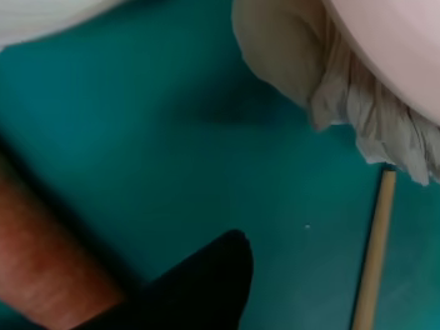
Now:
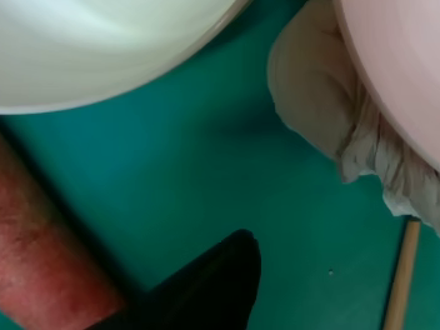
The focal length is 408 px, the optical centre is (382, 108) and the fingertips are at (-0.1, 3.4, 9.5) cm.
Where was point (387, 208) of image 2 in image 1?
[361, 157]
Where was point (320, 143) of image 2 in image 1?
[290, 90]
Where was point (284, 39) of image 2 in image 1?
out of view
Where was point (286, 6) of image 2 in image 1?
out of view
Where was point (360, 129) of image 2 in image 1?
[330, 73]
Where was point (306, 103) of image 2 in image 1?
[274, 48]
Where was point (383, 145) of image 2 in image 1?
[354, 89]
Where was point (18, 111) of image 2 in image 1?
out of view
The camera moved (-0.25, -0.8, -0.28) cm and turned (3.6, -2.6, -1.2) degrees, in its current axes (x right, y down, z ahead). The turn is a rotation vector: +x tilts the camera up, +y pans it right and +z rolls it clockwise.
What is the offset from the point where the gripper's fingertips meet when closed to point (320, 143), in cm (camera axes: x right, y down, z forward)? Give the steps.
Match in image 1: (290, 90)
Lens distortion: small
Corrected for the turn = (290, 90) rotated by (-3.6, 2.6, 1.2) degrees = (309, 114)
Parallax in y = 114 - 143 = -29 px
Pixels from centre = 114 - 108 = 6 px
Depth = (focal length * move down - pixels from centre * move ahead) / parallax = (408 * (-0.8) - 6 * (-0.28)) / (-29) = (-326.4 - (-1.68)) / (-29) = -324.72 / (-29) = 11.2 cm
Right of the camera = (x - centre x) * depth / focal length = (320 - 382) * 11.2 / 408 = -1.7 cm
Down from the camera = (y - centre y) * depth / focal length = (143 - 108) * 11.2 / 408 = 1.0 cm
Offset = (right, down, depth) - fingertips = (-1.7, 1.0, 11.2) - (-0.1, 3.4, 9.5) = (-1.6, -2.4, 1.7) cm
If I closed now, would that point be between the fingertips? no
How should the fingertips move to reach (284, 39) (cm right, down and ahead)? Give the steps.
Match in image 1: out of view, so can't triangulate
Estimated depth: about 10.9 cm
Right of the camera = (x - centre x) * depth / focal length = (284 - 382) * 10.9 / 408 = -2.6 cm
Down from the camera = (y - centre y) * depth / focal length = (39 - 108) * 10.9 / 408 = -1.8 cm
Offset = (right, down, depth) - fingertips = (-2.6, -1.8, 10.9) - (-0.1, 3.4, 9.5) = (-2.5, -5.2, 1.4) cm
If I closed now, would that point be between the fingertips? no
